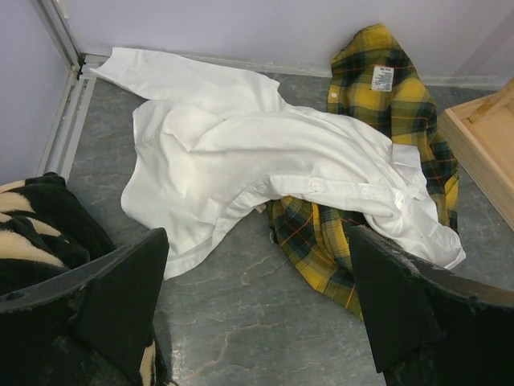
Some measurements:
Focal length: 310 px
- Tell me, which is farther from the gripper's fingertips: the fabric at pixel 50,236 or the plaid cloth at pixel 311,232?
- The plaid cloth.
- Is the plaid cloth at pixel 311,232 on the right-hand or left-hand side of the plain white garment at pixel 223,148 in this picture?
- Right.
- After a forward step of 600 millimetres, would the gripper's fingertips sit beyond the plain white garment at pixel 223,148? Answer yes or no.
- Yes.
- Up or down in the image: which way must the plaid cloth at pixel 311,232 move to reach the plain white garment at pixel 223,148?
- Up.
